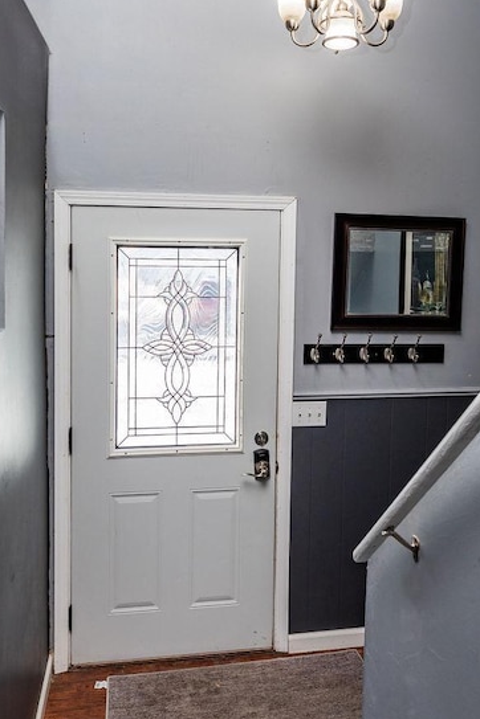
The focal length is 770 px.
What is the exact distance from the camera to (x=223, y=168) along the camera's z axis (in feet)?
11.1

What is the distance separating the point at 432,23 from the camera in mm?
3524

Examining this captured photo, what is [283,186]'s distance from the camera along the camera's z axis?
346cm

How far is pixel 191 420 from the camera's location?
3.52 metres

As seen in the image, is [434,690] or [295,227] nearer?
[434,690]

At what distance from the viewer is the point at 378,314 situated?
11.8 ft

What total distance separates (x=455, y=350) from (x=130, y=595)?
1.91 meters

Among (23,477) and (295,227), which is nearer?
(23,477)

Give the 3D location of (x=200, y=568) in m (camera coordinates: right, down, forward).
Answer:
(-0.18, 0.97, 3.59)

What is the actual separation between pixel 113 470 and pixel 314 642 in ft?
4.18

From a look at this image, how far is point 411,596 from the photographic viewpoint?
1866 millimetres

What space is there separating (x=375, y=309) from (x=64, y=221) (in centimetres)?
146

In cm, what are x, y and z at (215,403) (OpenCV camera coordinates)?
(-11, 20, 352)

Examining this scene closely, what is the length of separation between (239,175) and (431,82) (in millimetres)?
1031

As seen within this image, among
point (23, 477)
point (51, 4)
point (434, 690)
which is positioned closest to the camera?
point (434, 690)

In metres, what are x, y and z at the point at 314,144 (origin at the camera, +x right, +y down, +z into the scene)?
(0.34, -0.98, 3.47)

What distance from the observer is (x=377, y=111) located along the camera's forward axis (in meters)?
3.51

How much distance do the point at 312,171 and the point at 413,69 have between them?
0.68m

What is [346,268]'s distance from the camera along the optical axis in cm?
353

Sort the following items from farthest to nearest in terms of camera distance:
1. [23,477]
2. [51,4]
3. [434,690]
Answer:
[51,4] > [23,477] > [434,690]

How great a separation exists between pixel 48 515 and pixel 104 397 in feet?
1.87

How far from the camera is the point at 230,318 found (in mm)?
3473
